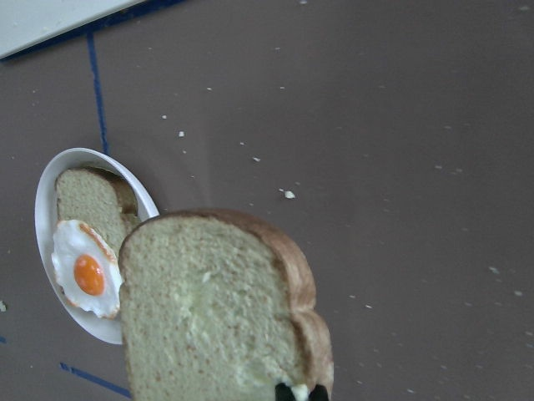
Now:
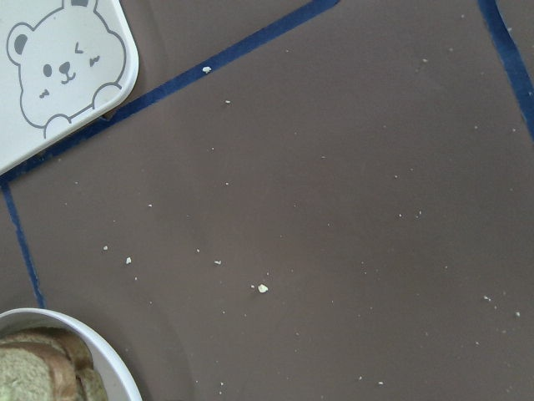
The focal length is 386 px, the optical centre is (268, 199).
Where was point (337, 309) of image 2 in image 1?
[349, 233]
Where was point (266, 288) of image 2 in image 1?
[293, 195]
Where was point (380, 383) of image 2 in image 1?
[366, 304]
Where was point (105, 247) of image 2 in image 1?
[164, 116]
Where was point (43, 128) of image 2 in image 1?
out of view
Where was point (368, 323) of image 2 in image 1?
[372, 253]
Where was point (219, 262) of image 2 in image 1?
[257, 160]
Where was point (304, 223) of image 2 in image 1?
[343, 147]
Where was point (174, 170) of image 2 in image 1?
[238, 61]
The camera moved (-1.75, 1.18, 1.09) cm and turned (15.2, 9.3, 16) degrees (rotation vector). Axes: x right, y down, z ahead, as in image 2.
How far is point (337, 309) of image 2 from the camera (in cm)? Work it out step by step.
Match in image 1: (349, 233)
Lens distortion: small
With the camera's turn undone = (349, 233) rotated by (-15.2, -9.3, -16) degrees = (309, 322)
Parallax in x = 309 − 337 = -28 px
Pixels from centre = 309 − 268 = 41 px
Depth = (focal length × move right − pixels from centre × move ahead) / parallax = (386 × (-1.75) − 41 × 1.09) / (-28) = (-675.5 − 44.69) / (-28) = -720.19 / (-28) = 25.7 cm
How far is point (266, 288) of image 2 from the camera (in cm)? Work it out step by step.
Match in image 1: (293, 195)
Lens distortion: small
With the camera's turn undone = (293, 195) rotated by (-15.2, -9.3, -16) degrees = (243, 300)
Parallax in x = 243 − 266 = -23 px
Pixels from centre = 243 − 268 = -25 px
Depth = (focal length × move right − pixels from centre × move ahead) / parallax = (386 × (-1.75) − (-25) × 1.09) / (-23) = (-675.5 − (-27.25)) / (-23) = -648.25 / (-23) = 28.2 cm
